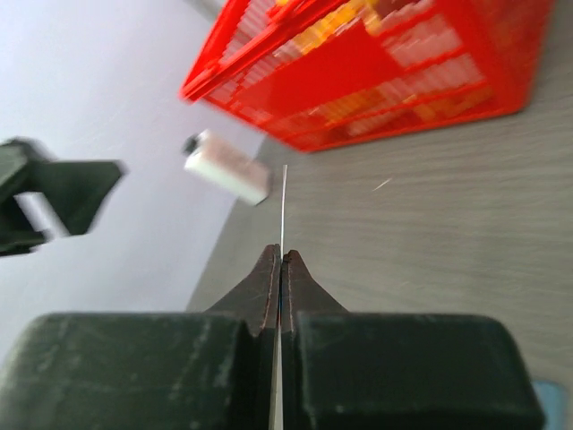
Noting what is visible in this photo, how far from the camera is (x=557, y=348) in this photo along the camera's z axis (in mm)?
250

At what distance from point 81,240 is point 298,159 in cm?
46.3

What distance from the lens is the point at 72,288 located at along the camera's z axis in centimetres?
69.5

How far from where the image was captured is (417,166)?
43.0 cm

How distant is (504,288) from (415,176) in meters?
0.174

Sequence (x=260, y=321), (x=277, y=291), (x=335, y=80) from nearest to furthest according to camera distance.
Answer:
(x=260, y=321) → (x=277, y=291) → (x=335, y=80)

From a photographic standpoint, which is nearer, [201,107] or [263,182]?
[263,182]

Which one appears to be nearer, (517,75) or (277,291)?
(277,291)

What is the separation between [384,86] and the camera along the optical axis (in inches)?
14.83

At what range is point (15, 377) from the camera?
0.100ft

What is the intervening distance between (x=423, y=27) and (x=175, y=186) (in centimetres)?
63.5

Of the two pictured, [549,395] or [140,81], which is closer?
[549,395]

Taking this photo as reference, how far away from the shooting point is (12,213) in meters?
0.271

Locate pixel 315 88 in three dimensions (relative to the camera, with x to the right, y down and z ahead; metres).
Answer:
(0.033, -0.152, 0.422)

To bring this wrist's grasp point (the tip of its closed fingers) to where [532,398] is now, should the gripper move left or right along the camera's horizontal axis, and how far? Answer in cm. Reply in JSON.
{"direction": "right", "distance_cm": 2.4}

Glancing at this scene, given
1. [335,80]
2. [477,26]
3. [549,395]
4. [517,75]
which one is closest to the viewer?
[549,395]

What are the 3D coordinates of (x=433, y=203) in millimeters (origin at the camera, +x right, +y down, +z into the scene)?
(162, -12, 388)

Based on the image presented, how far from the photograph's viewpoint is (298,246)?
545mm

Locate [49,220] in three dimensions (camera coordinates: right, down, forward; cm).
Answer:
(-45.9, 1.2, 66.9)

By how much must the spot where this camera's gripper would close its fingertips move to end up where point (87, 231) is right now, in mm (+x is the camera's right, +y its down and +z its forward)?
(-158, -4, 129)

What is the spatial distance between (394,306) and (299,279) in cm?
29.5

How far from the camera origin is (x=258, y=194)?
691mm

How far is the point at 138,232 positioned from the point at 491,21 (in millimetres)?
711

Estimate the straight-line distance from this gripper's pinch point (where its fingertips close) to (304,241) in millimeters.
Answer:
391

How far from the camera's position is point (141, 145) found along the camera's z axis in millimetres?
753

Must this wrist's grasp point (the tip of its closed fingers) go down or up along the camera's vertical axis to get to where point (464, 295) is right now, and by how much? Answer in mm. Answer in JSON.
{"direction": "down", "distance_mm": 55}

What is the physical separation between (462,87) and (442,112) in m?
0.052
